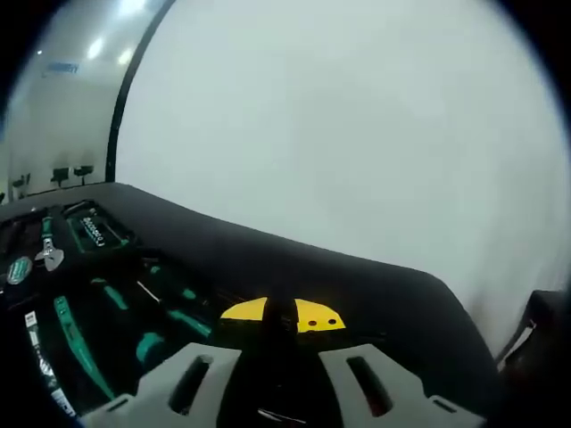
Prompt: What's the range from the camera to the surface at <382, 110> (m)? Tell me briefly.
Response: The surface at <382, 110> has a depth from the camera of 0.283m.

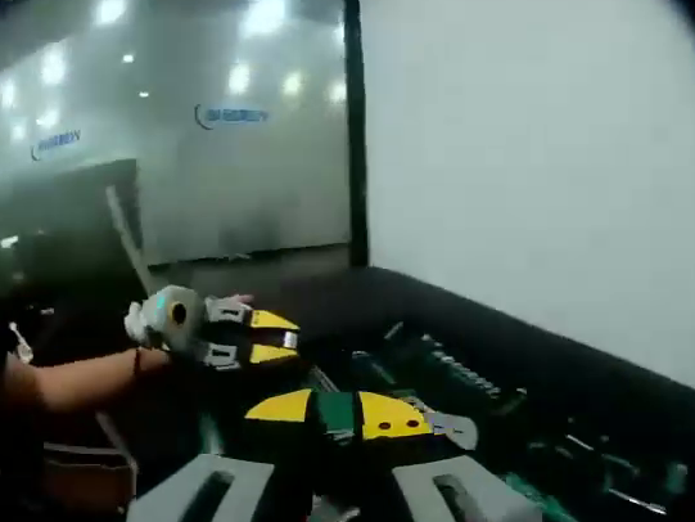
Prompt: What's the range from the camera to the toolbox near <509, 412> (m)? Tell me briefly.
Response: The toolbox near <509, 412> has a depth from the camera of 0.213m.

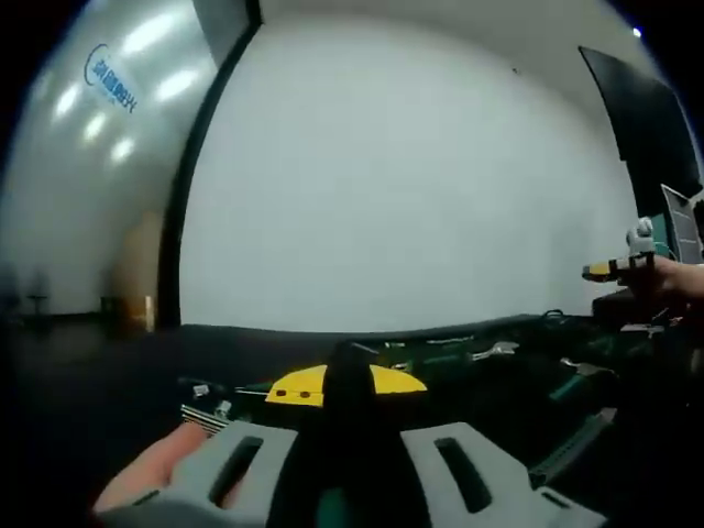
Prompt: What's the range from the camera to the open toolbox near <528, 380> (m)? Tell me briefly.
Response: The open toolbox near <528, 380> has a depth from the camera of 0.158m.

